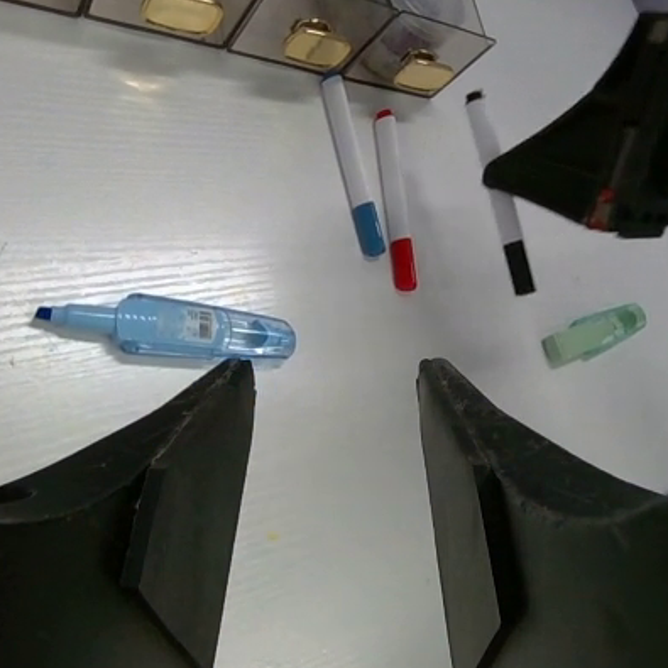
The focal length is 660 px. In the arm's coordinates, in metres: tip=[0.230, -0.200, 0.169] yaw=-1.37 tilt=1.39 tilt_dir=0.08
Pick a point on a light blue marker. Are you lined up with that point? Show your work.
Light blue marker: pixel (146, 325)
Going straight down, the gripper lands at: (131, 486)
Gap right in the picture ≈ -0.007 m, ignoring height (the point only appears right of the landing spot because of the viewpoint)
Gap up in the picture ≈ 0.066 m
Picture right, in the arm's axes = (cos(yaw), sin(yaw)) = (cos(-1.37), sin(-1.37)) = (0.199, -0.980)
Picture up, in the arm's axes = (-sin(yaw), cos(yaw)) = (0.980, 0.199)
Move = gap right · picture right + gap up · picture up = -0.007 · (0.199, -0.980) + 0.066 · (0.980, 0.199) = (0.063, 0.020) m
Target = tip + move = (0.230, -0.200) + (0.063, 0.020) = (0.293, -0.180) m
Distance to move = √(0.063² + 0.020²) = 0.066 m
Lined up (within 0.02 m)? 0.066 ≥ 0.02, so no
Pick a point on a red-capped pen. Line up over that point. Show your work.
Red-capped pen: pixel (401, 246)
Going straight down, the gripper lands at: (131, 486)
Gap right in the picture ≈ 0.135 m
Gap up in the picture ≈ 0.152 m
Picture right, in the arm's axes = (cos(yaw), sin(yaw)) = (cos(-1.37), sin(-1.37)) = (0.199, -0.980)
Picture up, in the arm's axes = (-sin(yaw), cos(yaw)) = (0.980, 0.199)
Move = gap right · picture right + gap up · picture up = 0.135 · (0.199, -0.980) + 0.152 · (0.980, 0.199) = (0.176, -0.102) m
Target = tip + move = (0.230, -0.200) + (0.176, -0.102) = (0.406, -0.302) m
Distance to move = √(0.176² + (-0.102)²) = 0.203 m
Already lined up (within 0.02 m)? 0.203 ≥ 0.02, so no
